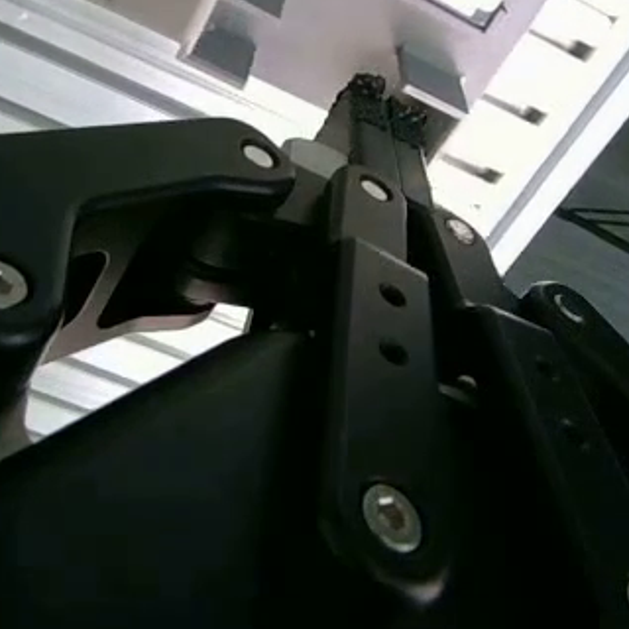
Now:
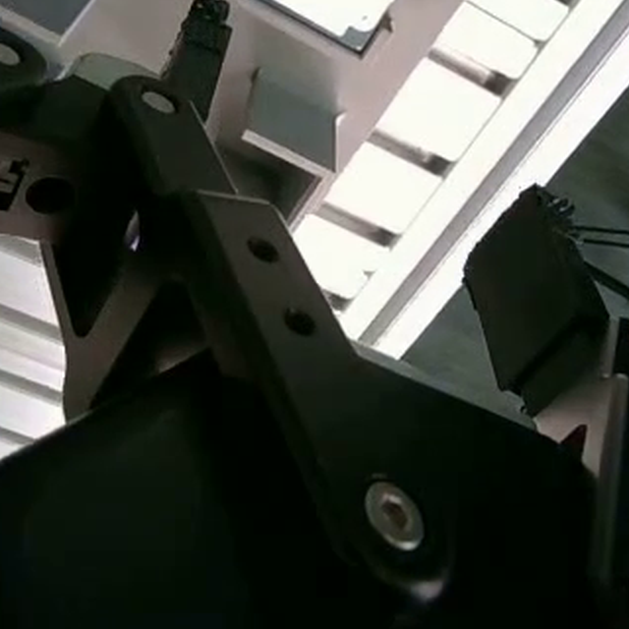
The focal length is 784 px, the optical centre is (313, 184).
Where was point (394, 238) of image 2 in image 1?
[498, 177]
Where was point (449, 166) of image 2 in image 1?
[542, 116]
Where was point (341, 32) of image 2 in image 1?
[470, 13]
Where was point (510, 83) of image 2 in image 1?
[590, 50]
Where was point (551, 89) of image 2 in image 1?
[620, 56]
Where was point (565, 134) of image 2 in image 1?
out of view
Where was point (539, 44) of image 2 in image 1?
[612, 19]
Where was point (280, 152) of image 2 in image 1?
[430, 100]
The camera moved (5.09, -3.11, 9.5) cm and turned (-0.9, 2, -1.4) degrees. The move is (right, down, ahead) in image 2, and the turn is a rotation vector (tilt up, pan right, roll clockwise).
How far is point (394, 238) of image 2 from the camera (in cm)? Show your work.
Same point in image 1: (498, 177)
Lens distortion: small
Without the rotation = (498, 177) rotated by (0.9, -2, 1.4) degrees = (470, 169)
Shift in x = 470 - 394 = 76 px
Pixels from centre = 470 - 313 = 157 px
Depth = (focal length * move right - pixels from centre * move ahead) / shift = (784 * 5.09 - 157 * 9.5) / 76 = (3990.56 - 1491.5) / 76 = 2499.06 / 76 = 32.9 cm
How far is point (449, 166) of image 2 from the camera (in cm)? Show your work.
Same point in image 1: (542, 116)
Lens distortion: small
Without the rotation = (542, 116) rotated by (0.9, -2, 1.4) degrees = (515, 110)
Shift in x = 515 - 449 = 66 px
Pixels from centre = 515 - 313 = 202 px
Depth = (focal length * move right - pixels from centre * move ahead) / shift = (784 * 5.09 - 202 * 9.5) / 66 = (3990.56 - 1919) / 66 = 2071.56 / 66 = 31.4 cm
